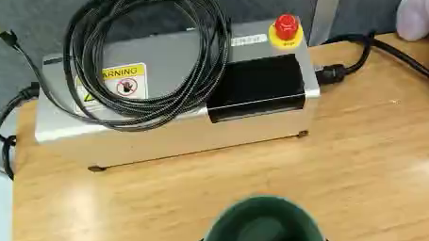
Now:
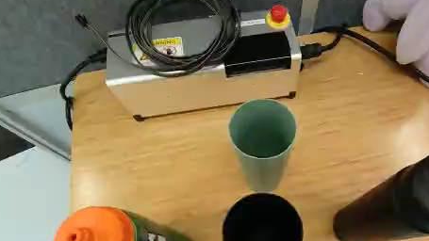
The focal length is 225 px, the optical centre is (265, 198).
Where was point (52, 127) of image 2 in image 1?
hidden
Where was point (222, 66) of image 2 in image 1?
[205, 109]
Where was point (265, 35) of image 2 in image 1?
[267, 61]
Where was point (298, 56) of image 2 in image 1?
[315, 91]
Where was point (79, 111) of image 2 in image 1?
[22, 156]
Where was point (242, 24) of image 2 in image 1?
[234, 42]
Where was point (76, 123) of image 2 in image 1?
[18, 174]
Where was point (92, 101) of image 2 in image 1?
hidden
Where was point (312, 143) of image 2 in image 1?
[329, 203]
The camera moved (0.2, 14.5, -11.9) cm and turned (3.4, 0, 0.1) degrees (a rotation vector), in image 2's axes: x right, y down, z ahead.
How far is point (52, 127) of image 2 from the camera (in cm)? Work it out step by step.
Match in image 1: hidden, so can't triangulate
Depth ≈ 71.2 cm
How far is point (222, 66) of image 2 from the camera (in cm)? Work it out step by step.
Match in image 1: (205, 109)
Lens distortion: small
With the camera's turn undone = (205, 109) rotated by (-3.4, 0, -0.1) degrees = (206, 124)
Disparity in y = 124 - 66 = 58 px
Pixels from centre = 124 - 198 = -74 px
Depth = (focal length × move down - pixels from centre × move ahead) / disparity = (225 × 14.5 - (-74) × (-11.9)) / 58 = (3262.5 - 880.6) / 58 = 2381.9 / 58 = 41.1 cm
